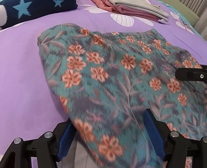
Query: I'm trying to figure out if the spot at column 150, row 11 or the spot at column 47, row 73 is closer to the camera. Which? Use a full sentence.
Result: Between the spot at column 150, row 11 and the spot at column 47, row 73, the lens is nearest to the spot at column 47, row 73.
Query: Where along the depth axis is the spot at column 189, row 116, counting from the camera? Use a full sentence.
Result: The depth at the spot at column 189, row 116 is 11.8 cm.
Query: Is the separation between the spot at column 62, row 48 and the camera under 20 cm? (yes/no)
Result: yes
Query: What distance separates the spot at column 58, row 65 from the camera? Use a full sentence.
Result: From the lens, the spot at column 58, row 65 is about 11.3 cm away.
